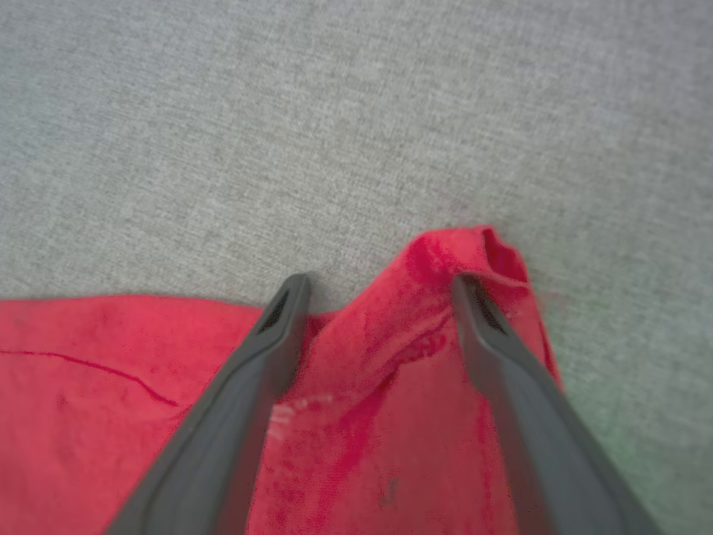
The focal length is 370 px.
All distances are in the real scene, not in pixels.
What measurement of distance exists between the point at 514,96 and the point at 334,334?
0.268ft

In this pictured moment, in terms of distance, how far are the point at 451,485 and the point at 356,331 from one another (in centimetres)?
4.5

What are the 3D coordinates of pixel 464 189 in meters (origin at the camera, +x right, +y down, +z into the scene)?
(0.030, -0.021, 0.098)

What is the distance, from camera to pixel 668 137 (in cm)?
9.0

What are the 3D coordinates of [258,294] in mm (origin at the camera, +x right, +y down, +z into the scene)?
(-28, 8, 105)

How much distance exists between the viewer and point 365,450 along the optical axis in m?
0.093

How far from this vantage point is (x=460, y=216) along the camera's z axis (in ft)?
0.318

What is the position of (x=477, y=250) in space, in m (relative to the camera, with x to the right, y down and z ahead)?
(0.031, -0.005, 0.091)

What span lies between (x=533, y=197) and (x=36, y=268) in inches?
6.07

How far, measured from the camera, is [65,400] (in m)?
0.112

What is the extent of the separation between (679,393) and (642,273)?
0.102ft

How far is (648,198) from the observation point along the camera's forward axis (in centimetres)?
9.0

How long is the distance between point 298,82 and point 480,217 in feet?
0.220

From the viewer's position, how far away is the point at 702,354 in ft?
0.277

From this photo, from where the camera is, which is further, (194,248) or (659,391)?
(194,248)

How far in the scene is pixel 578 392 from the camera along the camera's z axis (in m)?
0.089

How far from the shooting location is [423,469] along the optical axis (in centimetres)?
9.0

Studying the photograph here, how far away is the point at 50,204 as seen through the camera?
120mm

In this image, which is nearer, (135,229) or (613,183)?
(613,183)

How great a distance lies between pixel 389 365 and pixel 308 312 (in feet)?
0.084
